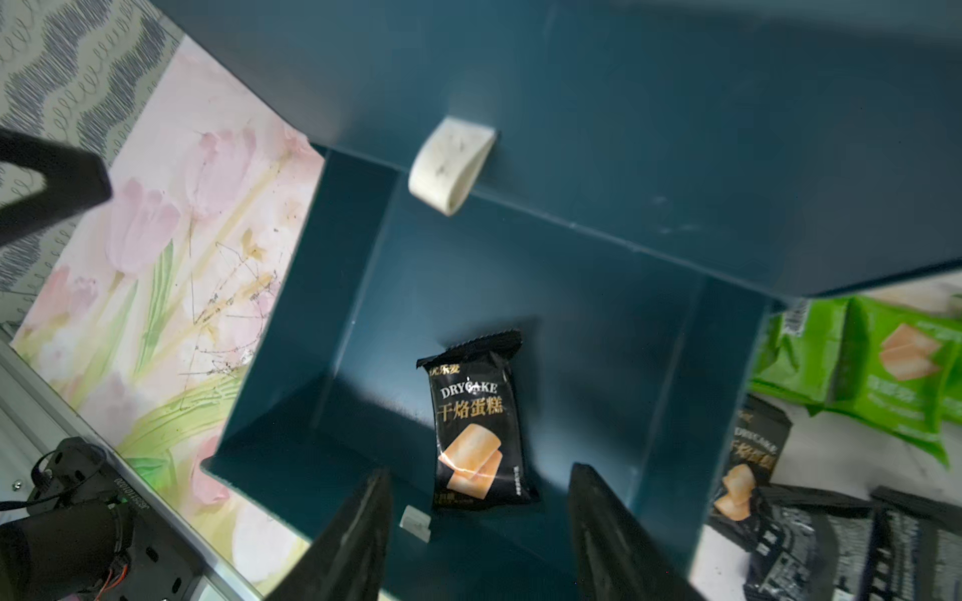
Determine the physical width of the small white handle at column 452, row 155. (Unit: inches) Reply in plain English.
Somewhere near 0.6 in.
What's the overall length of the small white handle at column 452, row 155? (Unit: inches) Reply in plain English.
Best guess, 0.9 in.
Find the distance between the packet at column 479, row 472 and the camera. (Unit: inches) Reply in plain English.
Looks like 6.3 in.
